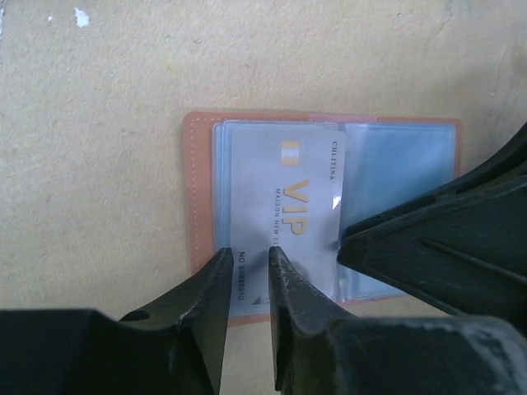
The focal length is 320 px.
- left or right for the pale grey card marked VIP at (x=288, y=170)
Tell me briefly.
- Right for the pale grey card marked VIP.
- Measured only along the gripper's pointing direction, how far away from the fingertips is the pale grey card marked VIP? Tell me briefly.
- 3.7 centimetres from the fingertips.
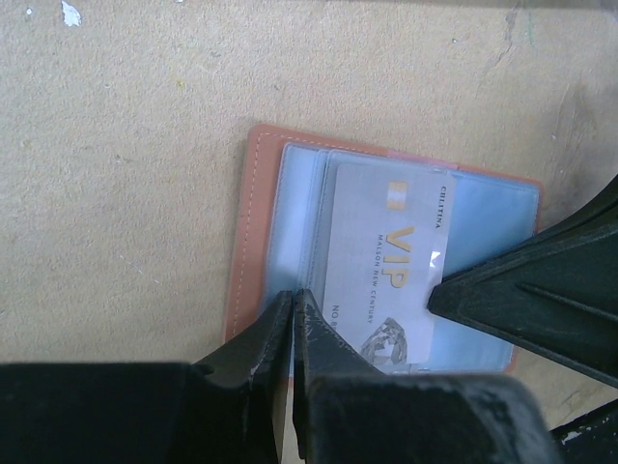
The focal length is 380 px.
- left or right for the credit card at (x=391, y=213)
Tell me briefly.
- Right for the credit card.
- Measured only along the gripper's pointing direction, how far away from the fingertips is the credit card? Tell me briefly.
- 3.0 centimetres from the fingertips.
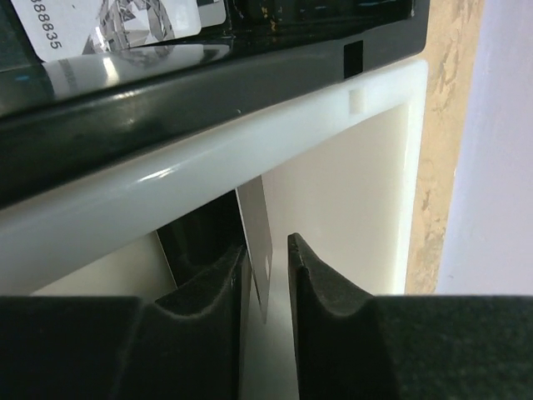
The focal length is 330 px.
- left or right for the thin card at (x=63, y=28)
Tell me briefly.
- Left for the thin card at (x=63, y=28).
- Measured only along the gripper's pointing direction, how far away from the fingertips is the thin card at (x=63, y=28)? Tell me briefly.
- 1.3 centimetres from the fingertips.
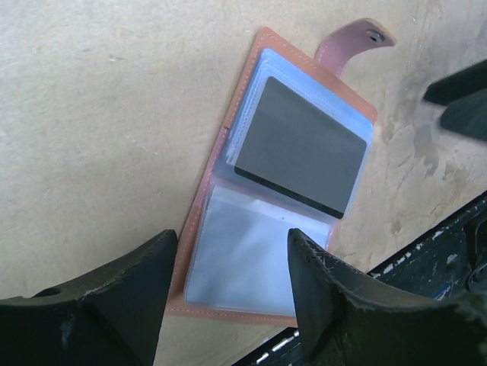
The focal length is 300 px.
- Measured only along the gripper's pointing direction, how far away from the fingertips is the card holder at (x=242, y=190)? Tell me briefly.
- 2.6 centimetres from the fingertips.
